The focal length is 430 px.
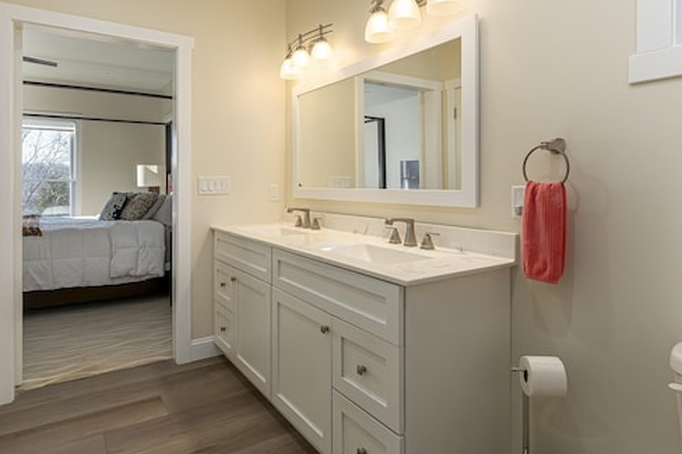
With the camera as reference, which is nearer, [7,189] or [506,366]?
[506,366]

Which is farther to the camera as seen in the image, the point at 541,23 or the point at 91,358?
the point at 91,358

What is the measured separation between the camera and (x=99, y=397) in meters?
2.26

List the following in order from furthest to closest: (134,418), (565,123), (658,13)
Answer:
1. (134,418)
2. (565,123)
3. (658,13)

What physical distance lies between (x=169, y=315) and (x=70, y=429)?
1.69 meters

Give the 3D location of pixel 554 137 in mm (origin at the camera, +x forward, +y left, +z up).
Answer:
(1495, -718, 306)

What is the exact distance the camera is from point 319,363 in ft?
5.59

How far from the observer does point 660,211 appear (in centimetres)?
127

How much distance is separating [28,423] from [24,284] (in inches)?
72.4

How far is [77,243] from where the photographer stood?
362cm

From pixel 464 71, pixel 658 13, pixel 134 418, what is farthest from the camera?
pixel 134 418

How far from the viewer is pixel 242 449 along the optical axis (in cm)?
185

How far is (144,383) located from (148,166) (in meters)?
3.99

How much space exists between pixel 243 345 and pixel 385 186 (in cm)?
115

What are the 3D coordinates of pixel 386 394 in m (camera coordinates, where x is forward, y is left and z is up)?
(1.37, -0.14, -0.52)

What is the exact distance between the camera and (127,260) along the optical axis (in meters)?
3.85

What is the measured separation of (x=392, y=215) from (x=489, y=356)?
852 mm

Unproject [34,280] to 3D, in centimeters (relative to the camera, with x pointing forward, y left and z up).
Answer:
(342, 252, -43)

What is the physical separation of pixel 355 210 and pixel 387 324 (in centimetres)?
116

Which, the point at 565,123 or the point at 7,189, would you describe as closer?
the point at 565,123

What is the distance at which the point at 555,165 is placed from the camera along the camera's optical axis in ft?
4.91

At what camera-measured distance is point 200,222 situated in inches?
107

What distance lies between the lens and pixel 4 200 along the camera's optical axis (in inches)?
82.6
